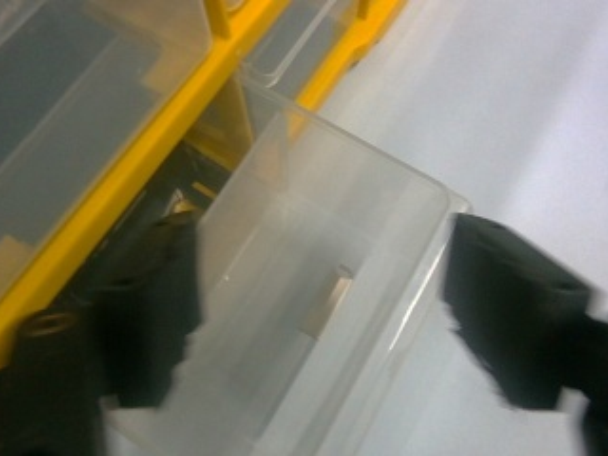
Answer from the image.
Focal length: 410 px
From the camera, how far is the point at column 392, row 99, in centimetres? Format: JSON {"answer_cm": 26.9}
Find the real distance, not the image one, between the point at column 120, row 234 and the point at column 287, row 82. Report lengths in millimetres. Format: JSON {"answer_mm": 120}
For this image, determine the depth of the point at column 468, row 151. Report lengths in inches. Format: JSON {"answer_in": 10.2}
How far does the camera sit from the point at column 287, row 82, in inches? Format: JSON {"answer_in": 8.4}
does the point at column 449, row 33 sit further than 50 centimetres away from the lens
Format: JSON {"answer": false}
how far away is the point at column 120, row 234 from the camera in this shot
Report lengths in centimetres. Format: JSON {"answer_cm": 21.9}
